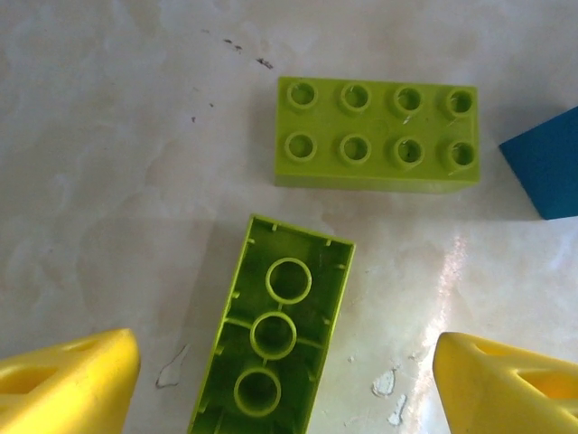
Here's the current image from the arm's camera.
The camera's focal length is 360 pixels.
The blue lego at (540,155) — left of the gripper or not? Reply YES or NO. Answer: NO
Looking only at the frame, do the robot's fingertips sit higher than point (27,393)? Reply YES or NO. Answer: YES
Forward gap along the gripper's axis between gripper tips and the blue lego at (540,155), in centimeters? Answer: 4.4 cm
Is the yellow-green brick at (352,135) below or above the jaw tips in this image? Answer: above
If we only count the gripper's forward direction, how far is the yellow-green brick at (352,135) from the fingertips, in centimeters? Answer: 3.6 cm
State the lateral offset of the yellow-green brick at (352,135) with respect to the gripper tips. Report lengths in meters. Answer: right 0.019 m
